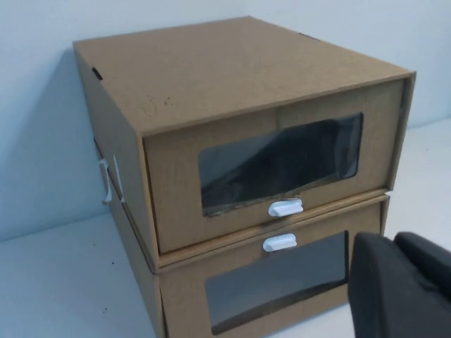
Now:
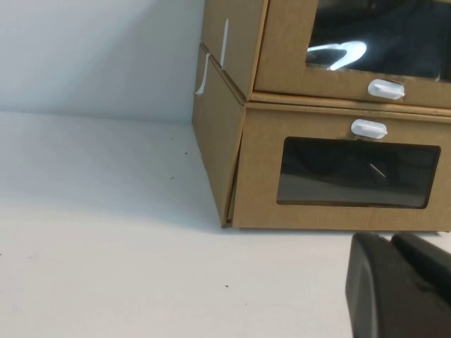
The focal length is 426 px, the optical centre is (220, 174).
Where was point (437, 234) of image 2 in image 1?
hidden
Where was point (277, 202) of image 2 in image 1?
[213, 332]
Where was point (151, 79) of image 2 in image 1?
[54, 185]
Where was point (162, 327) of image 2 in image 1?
out of view
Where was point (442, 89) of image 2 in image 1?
[335, 187]
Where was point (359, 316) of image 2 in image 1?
on the gripper
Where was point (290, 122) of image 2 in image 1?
[205, 268]
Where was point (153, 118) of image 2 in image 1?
[69, 218]
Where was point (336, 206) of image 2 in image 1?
[269, 312]
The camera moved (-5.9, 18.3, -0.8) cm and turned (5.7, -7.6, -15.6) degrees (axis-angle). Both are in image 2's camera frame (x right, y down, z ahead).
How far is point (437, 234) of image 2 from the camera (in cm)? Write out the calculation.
Same point in image 1: hidden, so can't triangulate
Estimated depth: about 51.4 cm
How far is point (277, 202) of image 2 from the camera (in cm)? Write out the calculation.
Same point in image 1: (213, 332)
Lens distortion: small
Corrected for the turn = (213, 332) rotated by (-5.7, 7.6, 15.6) degrees = (220, 381)
Parallax in y = 381 - 202 = 179 px
Pixels from centre = 381 - 174 = 207 px
Depth = (focal length * move down - pixels from centre * move ahead) / parallax = (426 * 18.3 - 207 * (-0.8)) / 179 = (7795.8 - (-165.6)) / 179 = 7961.4 / 179 = 44.5 cm
